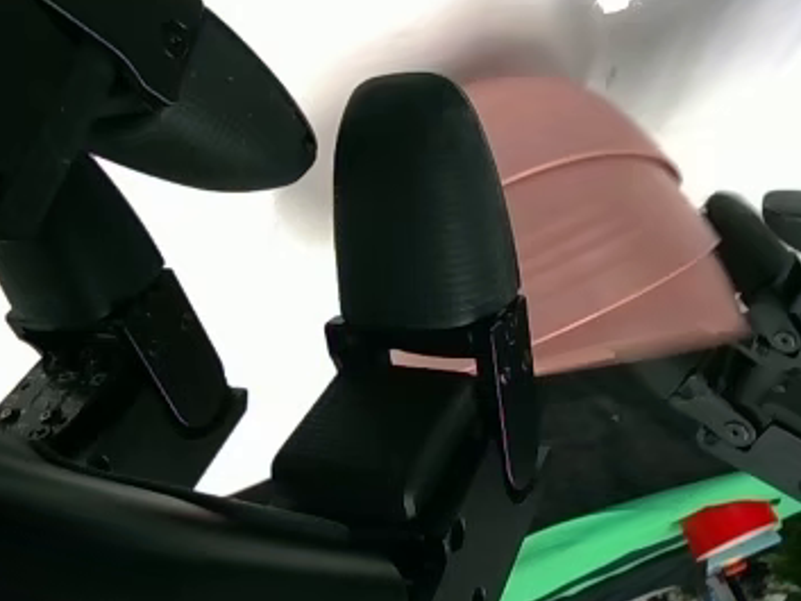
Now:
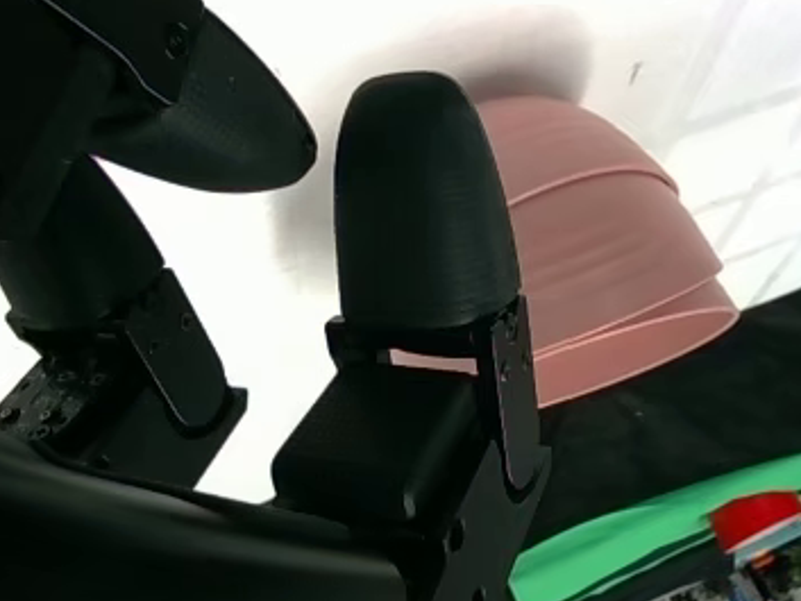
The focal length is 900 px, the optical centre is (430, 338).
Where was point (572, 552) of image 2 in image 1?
[543, 553]
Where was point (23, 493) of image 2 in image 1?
on the gripper
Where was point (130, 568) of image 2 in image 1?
on the gripper
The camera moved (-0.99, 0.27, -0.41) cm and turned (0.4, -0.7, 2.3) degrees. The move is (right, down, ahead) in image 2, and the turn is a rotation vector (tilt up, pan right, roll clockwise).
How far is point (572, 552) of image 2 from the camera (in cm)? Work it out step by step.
Match in image 1: (543, 553)
Lens distortion: small
With the camera's turn undone = (543, 553) rotated by (-0.4, 0.7, -2.3) degrees = (563, 555)
Parallax in x = 563 − 572 = -9 px, too small to triangulate
Depth by eye ≈ 88.2 cm
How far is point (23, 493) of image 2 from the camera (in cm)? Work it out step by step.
Match in image 1: it moves with the camera, so can't triangulate
Depth by eye ≈ 6.2 cm
